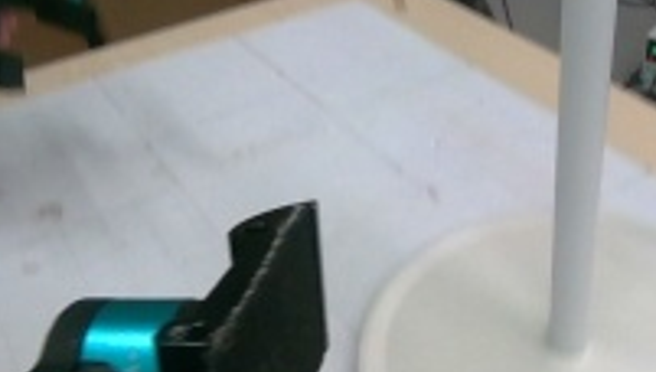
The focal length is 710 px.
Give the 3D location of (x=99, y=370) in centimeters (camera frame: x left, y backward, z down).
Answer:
(2.2, -7.5, 1.8)

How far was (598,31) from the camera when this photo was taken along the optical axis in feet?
0.77

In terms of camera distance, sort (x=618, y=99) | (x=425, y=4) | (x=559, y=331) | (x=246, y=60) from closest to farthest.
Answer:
(x=559, y=331)
(x=618, y=99)
(x=246, y=60)
(x=425, y=4)

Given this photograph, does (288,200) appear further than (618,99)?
No

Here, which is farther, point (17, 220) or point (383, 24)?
point (383, 24)

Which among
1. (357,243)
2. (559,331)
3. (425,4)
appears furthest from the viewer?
(425,4)

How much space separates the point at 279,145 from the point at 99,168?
0.13 m

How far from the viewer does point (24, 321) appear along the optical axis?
0.43 meters

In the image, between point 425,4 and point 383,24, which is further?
point 425,4

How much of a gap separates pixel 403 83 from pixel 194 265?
0.789ft

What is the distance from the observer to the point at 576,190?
273 millimetres

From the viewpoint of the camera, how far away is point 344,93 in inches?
23.11

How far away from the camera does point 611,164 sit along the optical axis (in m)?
0.46

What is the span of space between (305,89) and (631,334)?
1.163ft

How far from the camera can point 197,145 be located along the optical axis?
55.3 centimetres

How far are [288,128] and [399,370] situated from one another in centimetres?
26.2

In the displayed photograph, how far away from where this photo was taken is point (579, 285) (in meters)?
0.30

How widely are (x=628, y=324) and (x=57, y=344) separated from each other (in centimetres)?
31.2

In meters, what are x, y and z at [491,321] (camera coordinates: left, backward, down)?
(-0.083, -0.351, 0.069)

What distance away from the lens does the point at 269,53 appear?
662 millimetres

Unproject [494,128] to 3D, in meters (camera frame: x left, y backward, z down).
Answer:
(-0.123, -0.515, -0.042)

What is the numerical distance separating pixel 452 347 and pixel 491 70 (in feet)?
1.06

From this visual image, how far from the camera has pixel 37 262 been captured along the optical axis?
1.544ft
